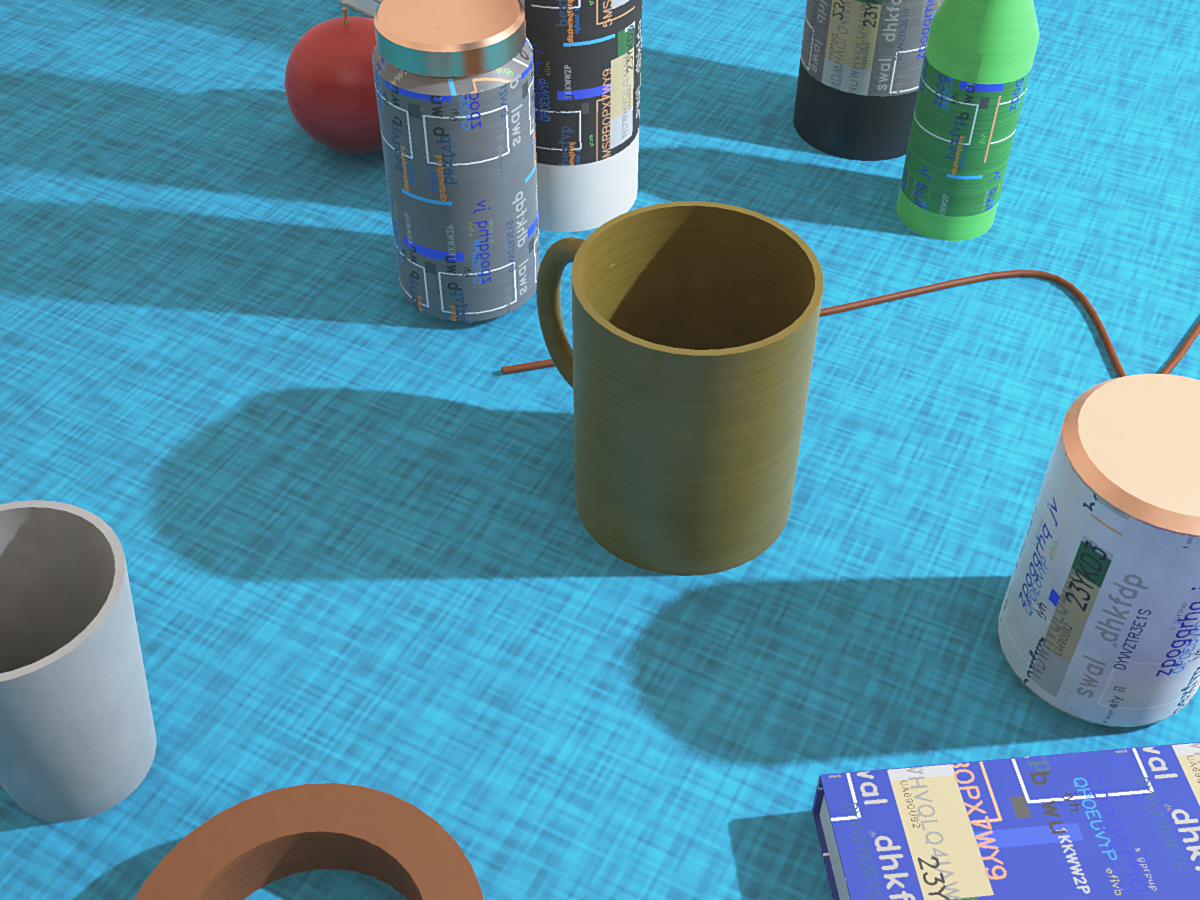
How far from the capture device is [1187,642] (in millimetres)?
456

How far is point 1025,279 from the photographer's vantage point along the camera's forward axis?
681 millimetres

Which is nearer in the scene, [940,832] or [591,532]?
[940,832]

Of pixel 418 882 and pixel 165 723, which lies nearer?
pixel 418 882

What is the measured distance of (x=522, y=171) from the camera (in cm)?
60.7

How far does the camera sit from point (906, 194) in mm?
704

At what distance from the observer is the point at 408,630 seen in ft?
1.720

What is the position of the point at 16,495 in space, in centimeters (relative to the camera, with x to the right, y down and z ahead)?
(-24.4, 1.9, 57.4)

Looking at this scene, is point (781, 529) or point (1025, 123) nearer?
point (781, 529)

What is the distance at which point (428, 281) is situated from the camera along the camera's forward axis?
63.5 centimetres

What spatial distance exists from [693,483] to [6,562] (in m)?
0.238

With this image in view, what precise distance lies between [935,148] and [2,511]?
45.6cm

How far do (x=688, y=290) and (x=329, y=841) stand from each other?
9.95 inches

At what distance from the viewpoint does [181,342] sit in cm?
64.4

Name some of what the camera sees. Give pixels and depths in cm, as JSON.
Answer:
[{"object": "mug", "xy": [678, 415], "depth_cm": 48.4}, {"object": "cup", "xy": [81, 689], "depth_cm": 41.7}]

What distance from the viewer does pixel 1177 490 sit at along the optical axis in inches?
16.78

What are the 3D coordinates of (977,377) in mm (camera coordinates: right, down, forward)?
(173, -33, 629)

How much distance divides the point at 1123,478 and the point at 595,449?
0.619 feet
